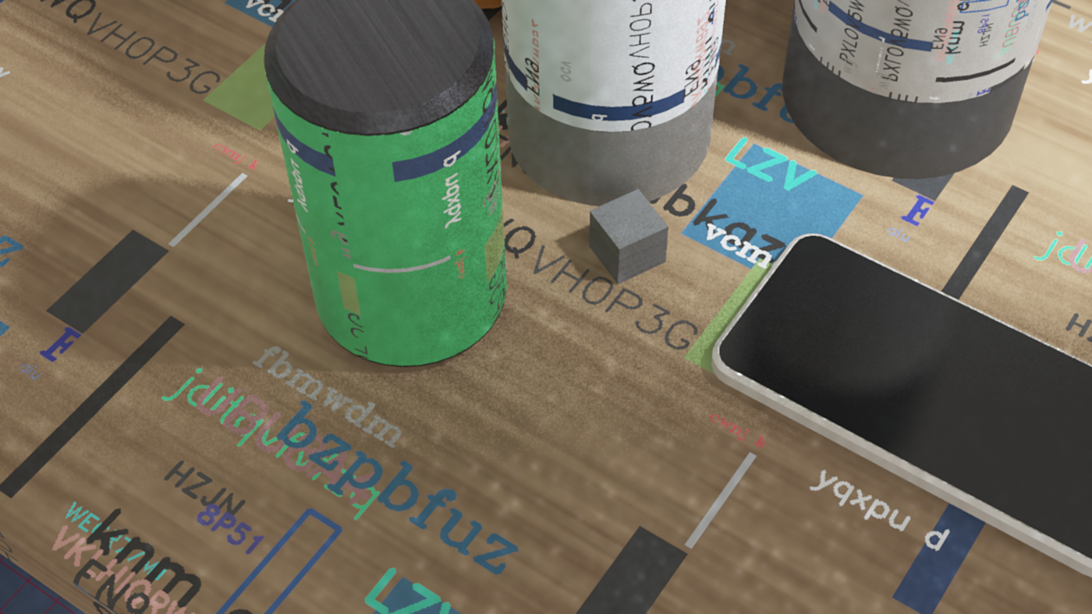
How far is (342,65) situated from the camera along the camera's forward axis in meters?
0.45

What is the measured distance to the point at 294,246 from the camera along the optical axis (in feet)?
1.86

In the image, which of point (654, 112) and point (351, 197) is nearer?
point (351, 197)

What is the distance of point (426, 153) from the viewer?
1.474 ft

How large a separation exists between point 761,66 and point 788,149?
0.04 metres

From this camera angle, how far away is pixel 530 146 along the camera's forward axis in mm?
569

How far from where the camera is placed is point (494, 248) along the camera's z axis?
0.51 metres

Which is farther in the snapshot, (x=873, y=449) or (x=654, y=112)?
(x=654, y=112)

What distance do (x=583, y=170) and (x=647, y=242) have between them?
0.04m

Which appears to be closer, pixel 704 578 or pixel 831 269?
pixel 704 578

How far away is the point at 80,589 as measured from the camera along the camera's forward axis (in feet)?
1.61

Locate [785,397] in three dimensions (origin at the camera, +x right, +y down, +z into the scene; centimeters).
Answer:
(7.8, 2.9, 51.6)

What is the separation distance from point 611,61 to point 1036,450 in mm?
183

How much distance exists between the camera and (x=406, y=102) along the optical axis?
0.44 m

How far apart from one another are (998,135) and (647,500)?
19.8 centimetres

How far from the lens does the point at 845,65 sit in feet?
1.81

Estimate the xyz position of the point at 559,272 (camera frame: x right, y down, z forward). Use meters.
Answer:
(0.005, -0.012, 0.558)
